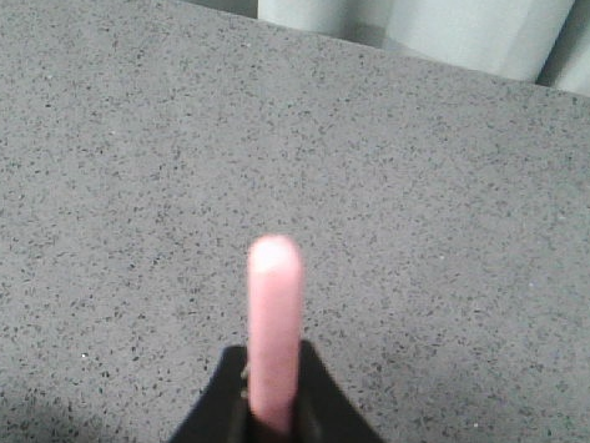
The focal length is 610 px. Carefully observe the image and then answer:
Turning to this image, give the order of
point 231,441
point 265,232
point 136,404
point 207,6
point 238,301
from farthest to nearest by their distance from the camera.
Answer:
point 207,6, point 265,232, point 238,301, point 136,404, point 231,441

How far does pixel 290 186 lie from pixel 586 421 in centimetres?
18.2

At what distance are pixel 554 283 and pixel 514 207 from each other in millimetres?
47

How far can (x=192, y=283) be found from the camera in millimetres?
310

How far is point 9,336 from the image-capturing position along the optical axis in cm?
29.1

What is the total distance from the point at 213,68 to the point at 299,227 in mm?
128

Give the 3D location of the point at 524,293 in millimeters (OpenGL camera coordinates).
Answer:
(115, -36, -316)

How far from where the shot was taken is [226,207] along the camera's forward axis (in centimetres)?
33.5

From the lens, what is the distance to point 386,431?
277mm

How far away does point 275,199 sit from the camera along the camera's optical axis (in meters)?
0.339

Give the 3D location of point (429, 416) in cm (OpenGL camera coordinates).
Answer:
(6.1, -8.8, -28.2)

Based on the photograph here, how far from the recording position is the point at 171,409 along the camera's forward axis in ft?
0.909

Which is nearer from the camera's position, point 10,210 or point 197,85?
point 10,210

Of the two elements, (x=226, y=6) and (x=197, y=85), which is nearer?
(x=197, y=85)

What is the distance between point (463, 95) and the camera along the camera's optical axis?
383mm

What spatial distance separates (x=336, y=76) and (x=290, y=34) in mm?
47

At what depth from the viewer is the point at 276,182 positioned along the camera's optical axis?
0.345m

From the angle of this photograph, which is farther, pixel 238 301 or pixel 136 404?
pixel 238 301

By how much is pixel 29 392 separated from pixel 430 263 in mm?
205

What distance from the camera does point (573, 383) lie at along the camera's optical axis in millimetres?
293

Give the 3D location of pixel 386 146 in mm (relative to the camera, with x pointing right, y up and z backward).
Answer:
(53, 44, -361)

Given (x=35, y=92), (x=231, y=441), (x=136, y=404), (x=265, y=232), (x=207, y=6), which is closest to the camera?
(x=231, y=441)

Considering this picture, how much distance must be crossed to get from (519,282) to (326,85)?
163mm
